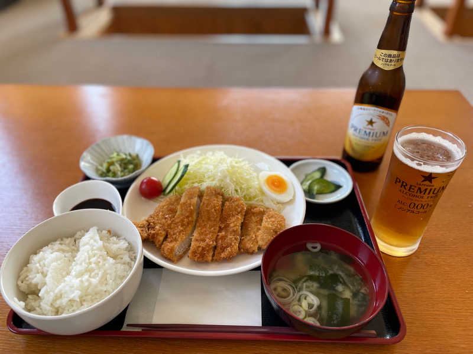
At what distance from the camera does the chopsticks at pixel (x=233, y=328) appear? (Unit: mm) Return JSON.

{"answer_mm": 412}

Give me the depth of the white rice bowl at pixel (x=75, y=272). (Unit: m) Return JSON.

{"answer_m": 0.405}

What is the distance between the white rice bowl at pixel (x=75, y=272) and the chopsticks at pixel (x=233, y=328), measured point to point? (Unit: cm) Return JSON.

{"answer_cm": 15.2}

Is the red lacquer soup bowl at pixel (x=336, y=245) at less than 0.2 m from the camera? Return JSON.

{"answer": false}

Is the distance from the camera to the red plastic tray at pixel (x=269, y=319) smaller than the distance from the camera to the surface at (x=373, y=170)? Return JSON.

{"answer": true}

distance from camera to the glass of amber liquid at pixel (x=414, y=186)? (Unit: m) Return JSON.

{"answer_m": 0.439}

